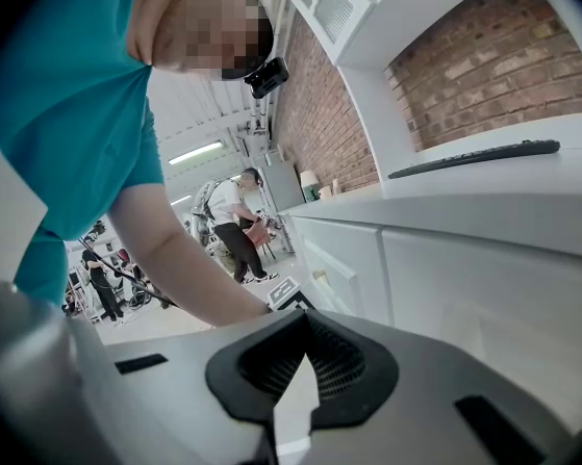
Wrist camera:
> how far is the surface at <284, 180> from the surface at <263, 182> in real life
0.34m
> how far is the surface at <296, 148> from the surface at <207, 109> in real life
1.85m
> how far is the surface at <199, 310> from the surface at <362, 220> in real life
0.32m
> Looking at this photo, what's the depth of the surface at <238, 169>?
It's roughly 4.33m from the lens.
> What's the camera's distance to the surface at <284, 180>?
It's roughly 2.55m from the lens.
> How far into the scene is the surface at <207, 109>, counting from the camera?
The depth is 2.29m.
